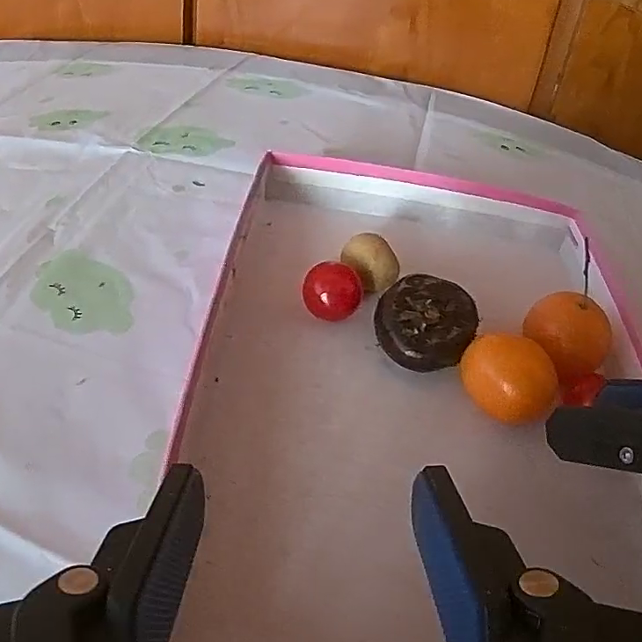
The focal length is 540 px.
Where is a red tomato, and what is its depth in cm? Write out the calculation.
Location: (331, 290)
Edge pixels: (302, 291), (362, 291)
Size in pixels = 362 - 302 = 60 px
Real size ~ 2.6 cm
Depth = focal length * real size / size in pixels = 540 * 2.6 / 60 = 23.4 cm
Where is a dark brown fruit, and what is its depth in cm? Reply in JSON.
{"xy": [424, 318], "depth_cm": 21.2}
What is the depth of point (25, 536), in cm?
15.6
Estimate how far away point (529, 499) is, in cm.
18.5
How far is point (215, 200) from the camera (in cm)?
30.0
